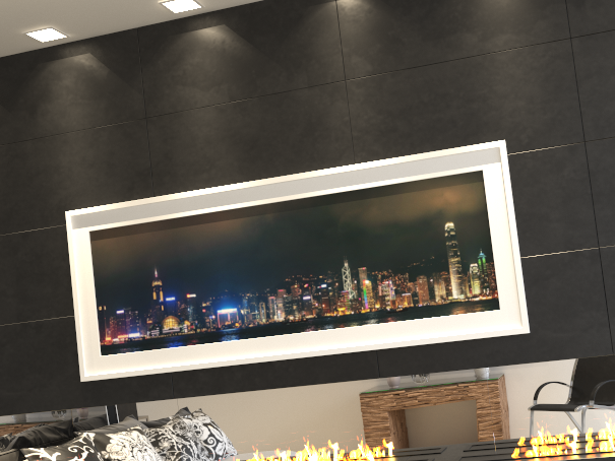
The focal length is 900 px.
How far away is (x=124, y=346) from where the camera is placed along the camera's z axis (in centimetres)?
419

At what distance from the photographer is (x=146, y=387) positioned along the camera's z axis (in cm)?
414

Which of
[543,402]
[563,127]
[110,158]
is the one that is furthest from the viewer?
[110,158]

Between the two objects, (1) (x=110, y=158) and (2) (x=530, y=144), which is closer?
(2) (x=530, y=144)

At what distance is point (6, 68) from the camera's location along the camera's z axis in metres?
4.51

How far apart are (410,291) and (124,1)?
176 cm

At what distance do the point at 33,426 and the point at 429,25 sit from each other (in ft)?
9.37

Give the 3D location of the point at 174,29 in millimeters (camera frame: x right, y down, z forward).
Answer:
(-613, -926, 4248)

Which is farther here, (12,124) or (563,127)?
(12,124)

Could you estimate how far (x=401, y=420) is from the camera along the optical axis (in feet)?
13.6

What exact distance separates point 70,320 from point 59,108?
3.34ft

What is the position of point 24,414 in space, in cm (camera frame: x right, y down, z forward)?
(-148, 97, 475)

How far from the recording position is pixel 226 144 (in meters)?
4.12

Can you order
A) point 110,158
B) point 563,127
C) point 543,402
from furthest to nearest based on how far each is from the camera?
point 110,158, point 543,402, point 563,127

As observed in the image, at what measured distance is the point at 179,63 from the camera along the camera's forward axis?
423 cm

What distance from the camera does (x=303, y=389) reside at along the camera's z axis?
14.1 ft

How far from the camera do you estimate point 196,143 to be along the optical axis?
417cm

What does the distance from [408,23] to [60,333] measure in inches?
84.5

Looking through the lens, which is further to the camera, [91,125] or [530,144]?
[91,125]

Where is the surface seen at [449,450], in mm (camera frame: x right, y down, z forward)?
(652, 1009, 4068)

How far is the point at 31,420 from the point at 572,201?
9.74 ft

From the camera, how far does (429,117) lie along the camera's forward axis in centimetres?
385

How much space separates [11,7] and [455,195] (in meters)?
2.05
